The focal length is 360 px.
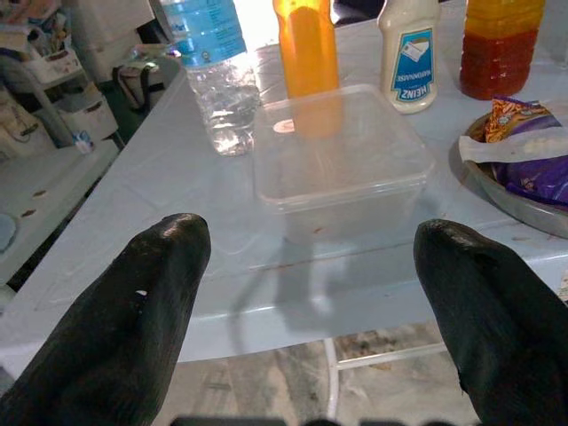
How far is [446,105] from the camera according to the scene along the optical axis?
0.371 meters

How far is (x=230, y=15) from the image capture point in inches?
12.03

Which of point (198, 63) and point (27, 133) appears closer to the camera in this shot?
point (198, 63)

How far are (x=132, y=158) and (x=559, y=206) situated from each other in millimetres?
420

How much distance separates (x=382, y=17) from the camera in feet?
1.078

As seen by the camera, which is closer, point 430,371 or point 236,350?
point 236,350

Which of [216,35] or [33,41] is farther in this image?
[33,41]

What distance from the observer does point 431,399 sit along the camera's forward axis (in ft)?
2.601

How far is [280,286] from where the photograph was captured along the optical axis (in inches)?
8.59

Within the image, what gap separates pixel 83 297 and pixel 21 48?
158.3 centimetres

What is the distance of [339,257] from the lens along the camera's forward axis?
228mm

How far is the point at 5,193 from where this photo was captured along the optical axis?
1055mm

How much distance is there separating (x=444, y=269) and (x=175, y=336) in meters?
0.063

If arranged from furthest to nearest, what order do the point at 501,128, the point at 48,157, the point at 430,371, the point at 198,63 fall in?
the point at 48,157 > the point at 430,371 > the point at 198,63 > the point at 501,128

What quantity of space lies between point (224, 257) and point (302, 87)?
0.186m

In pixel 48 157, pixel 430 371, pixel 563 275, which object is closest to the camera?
pixel 563 275

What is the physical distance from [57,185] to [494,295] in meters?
1.195

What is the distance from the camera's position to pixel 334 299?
8.07 inches

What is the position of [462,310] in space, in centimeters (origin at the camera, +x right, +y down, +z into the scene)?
(3.7, 2.0, 7.4)

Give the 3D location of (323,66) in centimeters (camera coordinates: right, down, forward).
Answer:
(3.5, -13.5, 33.0)

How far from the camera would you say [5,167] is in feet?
4.029

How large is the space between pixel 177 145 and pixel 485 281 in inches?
16.22

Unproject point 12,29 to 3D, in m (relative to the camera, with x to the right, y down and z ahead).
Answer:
(-0.932, -0.622, 1.212)
